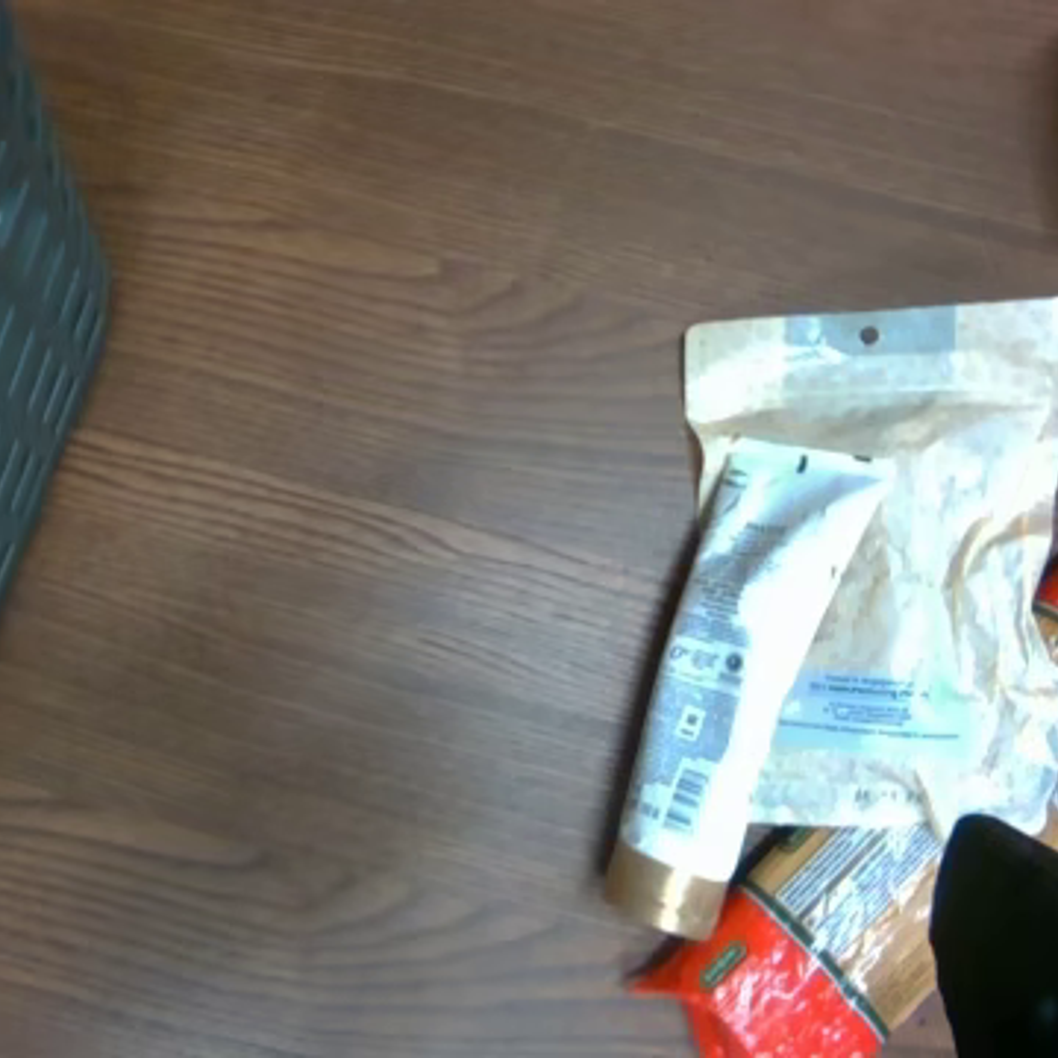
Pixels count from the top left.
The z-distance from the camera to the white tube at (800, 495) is 0.41 m.
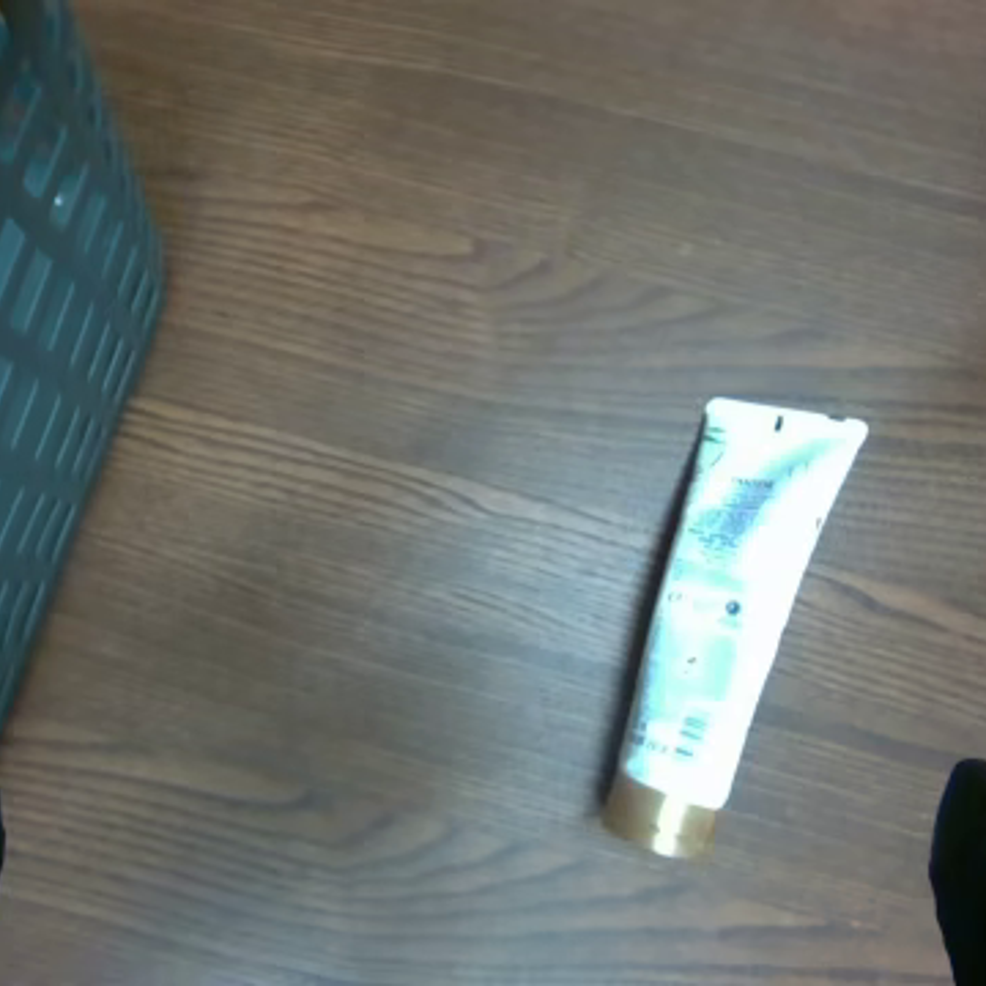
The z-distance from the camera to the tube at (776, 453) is 0.42 m.
